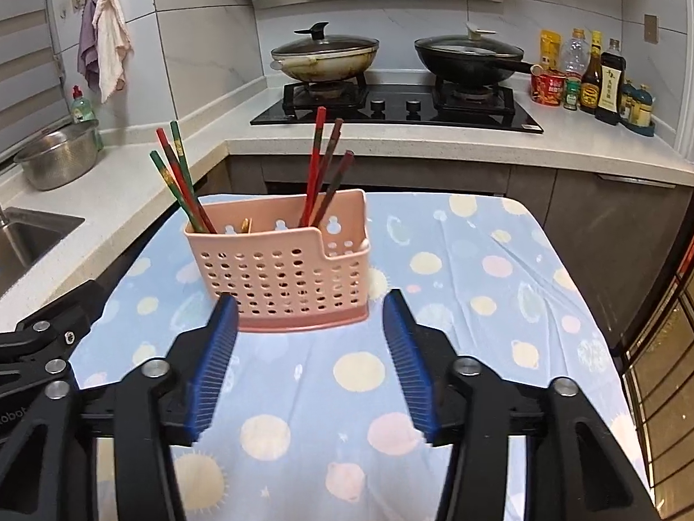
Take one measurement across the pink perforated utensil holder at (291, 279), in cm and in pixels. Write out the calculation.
Physical span ~ 17.6 cm
Edge pixels: (200, 270), (368, 256)
Apparent span = sqrt((368 - 200)**2 + (270 - 256)**2) = 169 px
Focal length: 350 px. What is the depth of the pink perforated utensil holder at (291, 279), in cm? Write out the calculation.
Depth = focal length * physical span / apparent span = 350 * 17.6 / 169 = 36.4 cm
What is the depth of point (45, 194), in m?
0.72
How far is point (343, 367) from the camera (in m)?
0.34
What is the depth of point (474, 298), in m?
0.40
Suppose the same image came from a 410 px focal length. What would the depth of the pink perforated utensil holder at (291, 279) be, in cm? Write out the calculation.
Depth = focal length * physical span / apparent span = 410 * 17.6 / 169 = 42.7 cm
